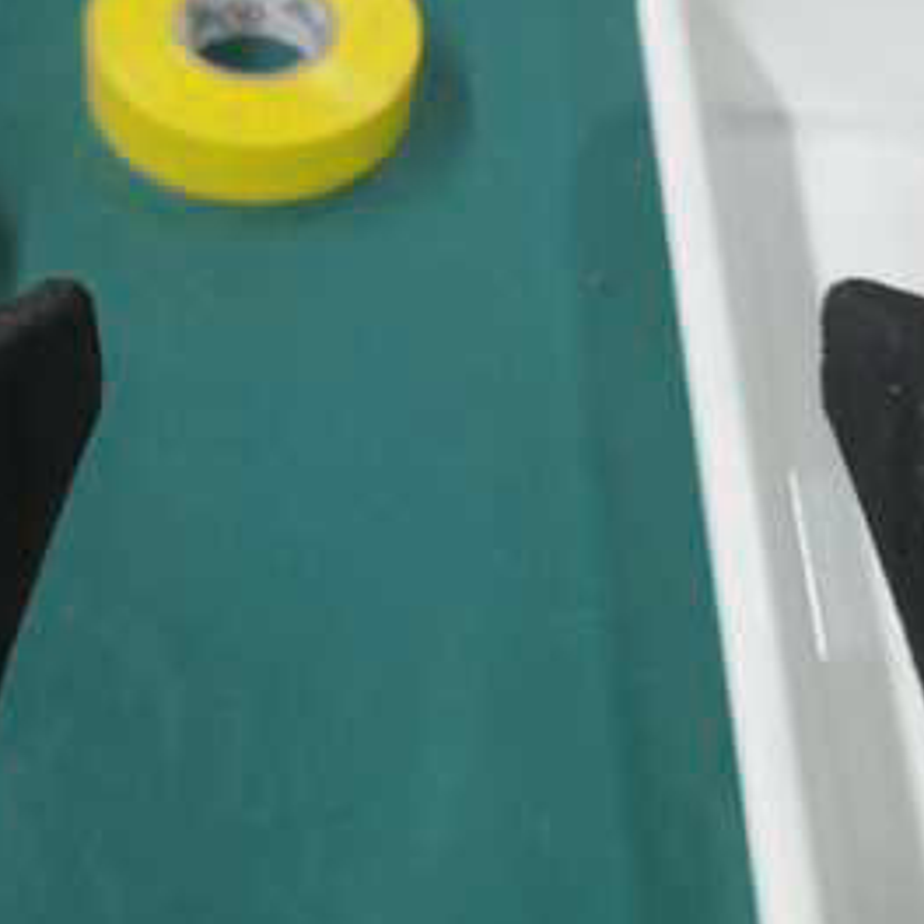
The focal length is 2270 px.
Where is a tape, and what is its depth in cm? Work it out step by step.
Pixel: (253, 40)
Edges: (85, 59), (418, 59)
Span in pixels = 418 - 85 = 333 px
Real span ≈ 7.1 cm
Distance from the camera = focal length × real span / span in pixels = 2270 × 7.1 / 333 = 48.4 cm
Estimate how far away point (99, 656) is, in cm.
40.7
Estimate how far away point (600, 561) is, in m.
0.43
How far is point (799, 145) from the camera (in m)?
0.52
